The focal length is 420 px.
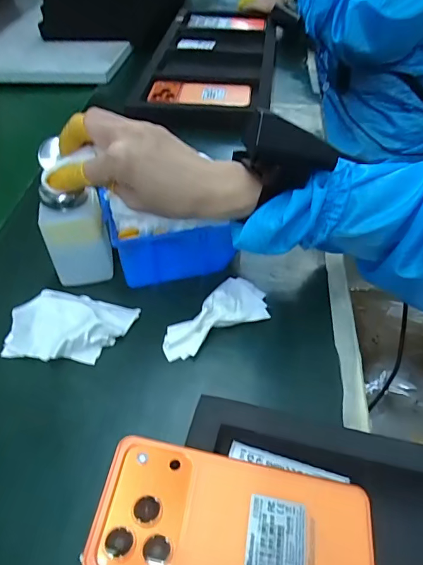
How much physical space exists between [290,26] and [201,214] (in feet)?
2.053

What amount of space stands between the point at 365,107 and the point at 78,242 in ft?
2.503

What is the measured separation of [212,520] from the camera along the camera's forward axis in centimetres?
24.1

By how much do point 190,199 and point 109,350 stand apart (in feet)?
0.487

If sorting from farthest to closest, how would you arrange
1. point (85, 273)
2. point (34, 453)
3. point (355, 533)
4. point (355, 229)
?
1. point (85, 273)
2. point (355, 229)
3. point (34, 453)
4. point (355, 533)

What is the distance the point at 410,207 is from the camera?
0.332 meters

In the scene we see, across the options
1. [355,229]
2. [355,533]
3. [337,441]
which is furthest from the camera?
[355,229]

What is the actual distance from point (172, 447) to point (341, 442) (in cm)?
11.4

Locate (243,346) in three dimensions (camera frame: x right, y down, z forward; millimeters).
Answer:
(28, 56, 367)

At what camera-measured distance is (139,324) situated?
1.268 feet

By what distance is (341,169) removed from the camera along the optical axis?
0.339m

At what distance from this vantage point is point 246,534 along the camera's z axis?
239 mm

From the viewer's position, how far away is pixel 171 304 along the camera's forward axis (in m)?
0.406

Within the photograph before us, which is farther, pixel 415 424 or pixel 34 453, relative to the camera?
pixel 415 424

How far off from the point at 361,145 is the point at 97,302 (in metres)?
0.734

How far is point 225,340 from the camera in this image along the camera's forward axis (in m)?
0.373

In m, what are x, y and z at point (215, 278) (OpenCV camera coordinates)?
(0.005, -0.004, 0.427)

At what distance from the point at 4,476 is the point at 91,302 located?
160 mm

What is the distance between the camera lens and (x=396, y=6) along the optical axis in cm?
71.1

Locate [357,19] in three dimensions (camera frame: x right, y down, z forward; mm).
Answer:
(253, -452, 734)

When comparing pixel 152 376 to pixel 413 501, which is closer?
pixel 413 501

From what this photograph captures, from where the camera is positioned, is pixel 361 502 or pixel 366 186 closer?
pixel 361 502

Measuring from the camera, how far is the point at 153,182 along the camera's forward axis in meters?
0.320
